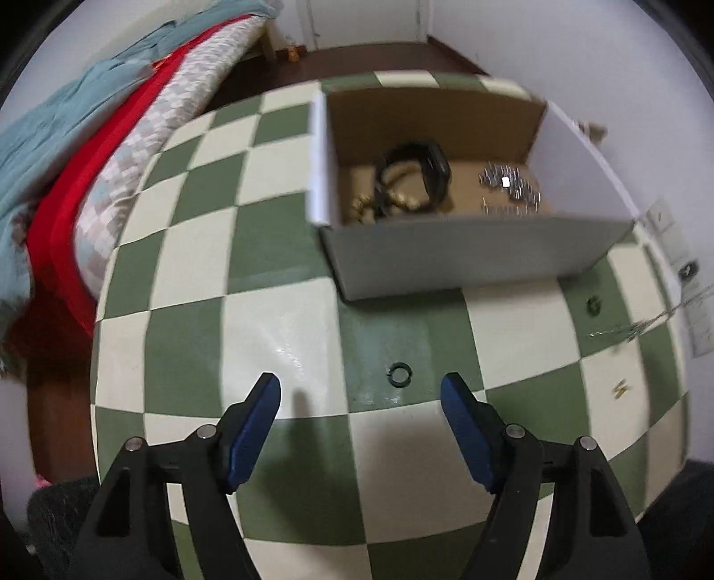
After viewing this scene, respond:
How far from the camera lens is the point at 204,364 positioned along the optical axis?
150 millimetres

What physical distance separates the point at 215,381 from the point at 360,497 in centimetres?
10.7

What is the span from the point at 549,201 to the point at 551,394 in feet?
0.494

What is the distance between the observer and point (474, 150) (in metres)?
0.184

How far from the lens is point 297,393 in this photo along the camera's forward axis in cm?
14.1

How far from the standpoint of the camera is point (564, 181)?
148 millimetres

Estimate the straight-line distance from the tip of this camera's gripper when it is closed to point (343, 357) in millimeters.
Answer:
19

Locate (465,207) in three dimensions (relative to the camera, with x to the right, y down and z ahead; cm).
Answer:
(7.6, -6.8, 17.7)

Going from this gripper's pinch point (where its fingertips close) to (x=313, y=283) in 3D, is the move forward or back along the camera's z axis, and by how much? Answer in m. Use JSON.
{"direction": "forward", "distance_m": 0.034}

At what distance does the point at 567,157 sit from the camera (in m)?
0.135

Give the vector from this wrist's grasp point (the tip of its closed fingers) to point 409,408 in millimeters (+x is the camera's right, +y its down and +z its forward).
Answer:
(27, 20, 4)

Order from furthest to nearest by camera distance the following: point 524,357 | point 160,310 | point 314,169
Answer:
point 160,310, point 524,357, point 314,169

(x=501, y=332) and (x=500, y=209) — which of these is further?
(x=500, y=209)

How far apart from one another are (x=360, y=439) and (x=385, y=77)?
1.286ft

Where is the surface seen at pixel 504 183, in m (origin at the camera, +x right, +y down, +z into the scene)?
(0.115, -0.095, 0.179)

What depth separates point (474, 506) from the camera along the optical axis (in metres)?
0.110

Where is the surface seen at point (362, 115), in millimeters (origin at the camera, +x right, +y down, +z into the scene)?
(2, -128, 156)

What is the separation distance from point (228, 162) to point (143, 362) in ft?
0.643

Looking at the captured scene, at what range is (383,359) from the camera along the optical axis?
145 millimetres

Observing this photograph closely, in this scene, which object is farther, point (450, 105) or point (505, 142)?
point (505, 142)

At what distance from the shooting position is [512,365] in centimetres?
13.7

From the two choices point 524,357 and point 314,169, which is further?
point 524,357

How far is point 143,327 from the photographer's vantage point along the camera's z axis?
16.3 centimetres

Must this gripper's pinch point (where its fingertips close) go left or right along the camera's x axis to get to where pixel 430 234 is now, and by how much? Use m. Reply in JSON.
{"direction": "right", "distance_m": 0.028}

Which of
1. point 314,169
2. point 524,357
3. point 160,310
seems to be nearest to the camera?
point 314,169

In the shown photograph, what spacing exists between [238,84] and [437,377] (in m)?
1.988

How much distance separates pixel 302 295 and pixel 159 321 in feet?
0.378
